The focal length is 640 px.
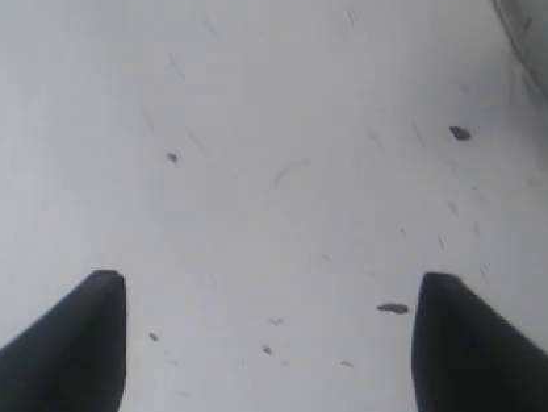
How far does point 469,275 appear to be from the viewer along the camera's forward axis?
0.631 feet

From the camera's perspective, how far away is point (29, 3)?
0.513ft

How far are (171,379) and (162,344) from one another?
0.011 meters

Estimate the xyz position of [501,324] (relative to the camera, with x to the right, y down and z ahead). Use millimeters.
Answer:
(34, 17, 100)

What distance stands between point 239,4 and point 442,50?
56 mm

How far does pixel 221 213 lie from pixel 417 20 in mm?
74

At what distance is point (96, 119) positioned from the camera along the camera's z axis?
0.166 metres

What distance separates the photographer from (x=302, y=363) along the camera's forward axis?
0.635ft

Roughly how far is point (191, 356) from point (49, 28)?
9.7 centimetres

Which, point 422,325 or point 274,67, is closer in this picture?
point 422,325

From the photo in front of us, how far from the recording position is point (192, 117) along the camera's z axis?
0.169 m

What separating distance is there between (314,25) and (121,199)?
0.069 m

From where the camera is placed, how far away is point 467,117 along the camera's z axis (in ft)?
0.586

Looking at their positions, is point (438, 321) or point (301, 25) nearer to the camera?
point (438, 321)

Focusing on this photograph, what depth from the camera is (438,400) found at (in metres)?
0.111

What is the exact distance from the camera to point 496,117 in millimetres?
180

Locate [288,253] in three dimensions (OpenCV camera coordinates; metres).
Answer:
(0.004, 0.013, 0.183)

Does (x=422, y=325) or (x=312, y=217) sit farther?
(x=312, y=217)

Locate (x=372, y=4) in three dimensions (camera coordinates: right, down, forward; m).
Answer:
(0.026, -0.053, 0.166)

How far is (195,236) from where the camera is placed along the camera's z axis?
0.587 feet

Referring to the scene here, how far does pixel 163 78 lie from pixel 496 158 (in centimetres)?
9.5
